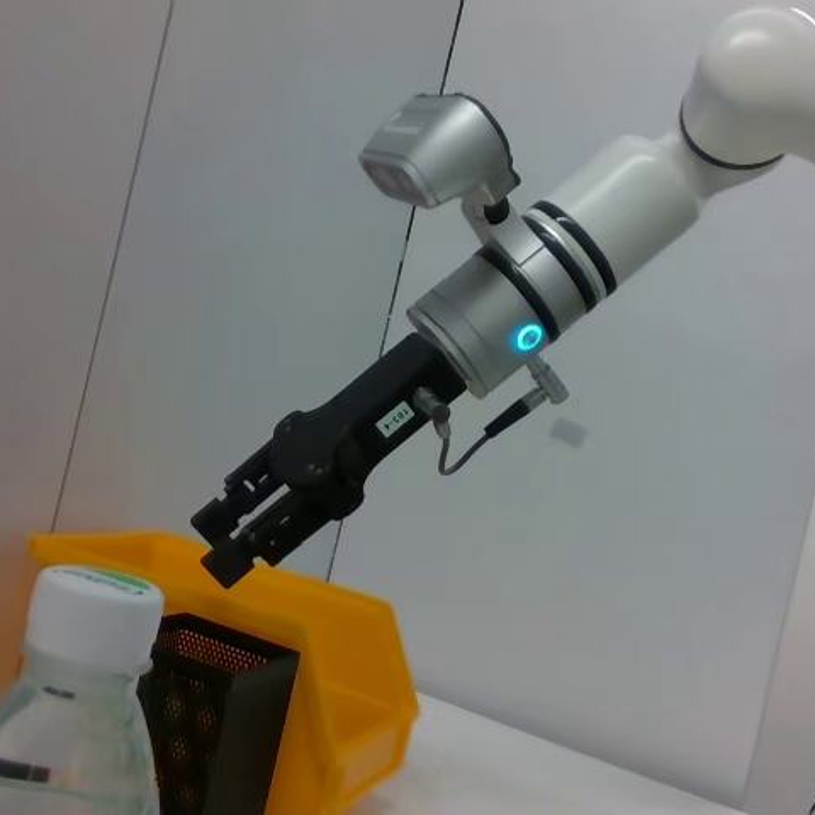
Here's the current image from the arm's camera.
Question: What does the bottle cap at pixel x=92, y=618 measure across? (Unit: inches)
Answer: About 1.2 in.

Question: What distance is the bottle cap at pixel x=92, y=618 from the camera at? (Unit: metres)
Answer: About 0.247 m.

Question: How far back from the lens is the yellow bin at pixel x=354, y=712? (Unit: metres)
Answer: About 0.663 m.

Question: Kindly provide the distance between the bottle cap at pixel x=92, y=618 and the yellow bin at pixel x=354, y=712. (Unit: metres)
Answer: About 0.447 m.

